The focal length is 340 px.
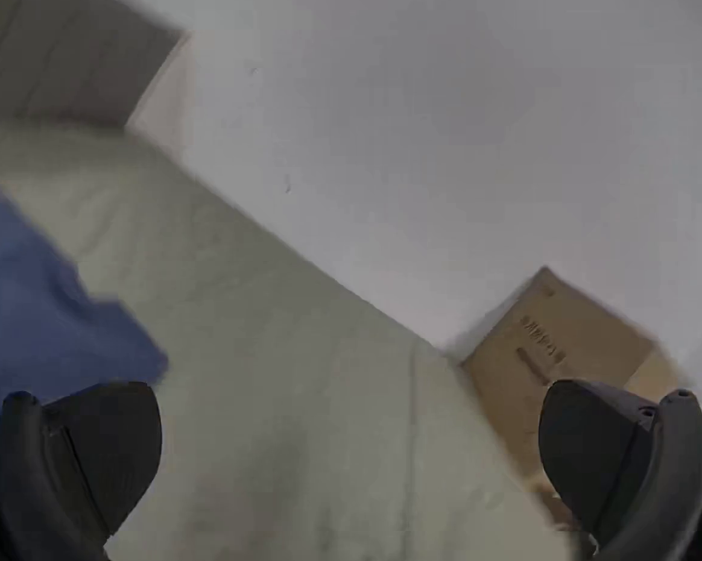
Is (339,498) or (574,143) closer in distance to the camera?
(339,498)

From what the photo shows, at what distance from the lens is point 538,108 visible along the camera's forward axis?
95.2cm

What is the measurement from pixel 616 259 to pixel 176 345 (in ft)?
5.063

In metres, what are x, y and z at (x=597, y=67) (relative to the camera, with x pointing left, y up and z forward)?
(-0.926, 0.739, 0.874)

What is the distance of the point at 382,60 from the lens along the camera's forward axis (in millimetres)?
905

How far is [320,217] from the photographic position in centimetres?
108.6

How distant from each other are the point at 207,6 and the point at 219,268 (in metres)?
0.886

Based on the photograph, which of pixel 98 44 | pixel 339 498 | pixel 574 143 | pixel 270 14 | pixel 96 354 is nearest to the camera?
pixel 96 354

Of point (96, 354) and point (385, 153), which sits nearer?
point (96, 354)

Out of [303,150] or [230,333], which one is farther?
[303,150]

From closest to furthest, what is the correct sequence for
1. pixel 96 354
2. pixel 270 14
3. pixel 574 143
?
pixel 96 354 < pixel 270 14 < pixel 574 143

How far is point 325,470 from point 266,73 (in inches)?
41.30

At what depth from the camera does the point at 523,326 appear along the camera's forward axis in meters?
1.082

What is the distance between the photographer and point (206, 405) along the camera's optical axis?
1.377ft

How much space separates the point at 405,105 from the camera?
96.1cm

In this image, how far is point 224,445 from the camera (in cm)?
38.6

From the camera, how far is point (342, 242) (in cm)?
111.7

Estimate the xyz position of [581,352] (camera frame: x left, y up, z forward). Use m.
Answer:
(-0.626, -0.221, 0.804)

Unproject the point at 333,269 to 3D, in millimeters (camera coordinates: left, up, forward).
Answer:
(59, 38, 1148)

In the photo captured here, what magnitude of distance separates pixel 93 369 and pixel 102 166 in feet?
2.069

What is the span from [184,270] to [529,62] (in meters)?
1.204

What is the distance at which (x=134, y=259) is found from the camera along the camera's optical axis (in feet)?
1.799

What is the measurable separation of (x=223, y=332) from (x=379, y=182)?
0.702 metres
